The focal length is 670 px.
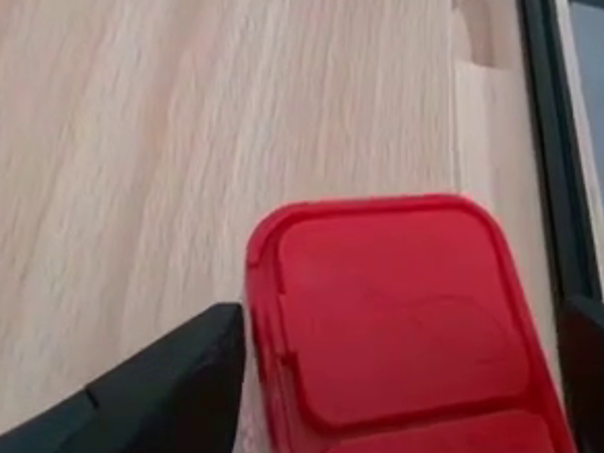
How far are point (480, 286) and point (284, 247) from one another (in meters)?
0.035

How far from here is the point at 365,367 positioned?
4.13 inches

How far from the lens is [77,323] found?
198mm

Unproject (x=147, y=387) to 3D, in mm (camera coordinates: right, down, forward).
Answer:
(-17, 18, 75)

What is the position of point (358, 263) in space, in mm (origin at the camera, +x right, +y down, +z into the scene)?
(10, 6, 113)

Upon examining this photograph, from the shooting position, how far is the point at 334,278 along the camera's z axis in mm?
111

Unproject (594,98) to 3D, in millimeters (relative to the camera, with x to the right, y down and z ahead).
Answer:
(681, -299, 1513)

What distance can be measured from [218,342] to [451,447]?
0.131ft

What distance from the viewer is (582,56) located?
1.568 metres

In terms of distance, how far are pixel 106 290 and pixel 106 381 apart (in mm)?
134

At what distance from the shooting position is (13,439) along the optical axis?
6.5 cm

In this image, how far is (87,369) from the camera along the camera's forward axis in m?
0.192

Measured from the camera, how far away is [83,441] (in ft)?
0.209

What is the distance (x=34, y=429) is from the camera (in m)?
0.067

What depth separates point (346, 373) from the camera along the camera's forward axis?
10.4 cm
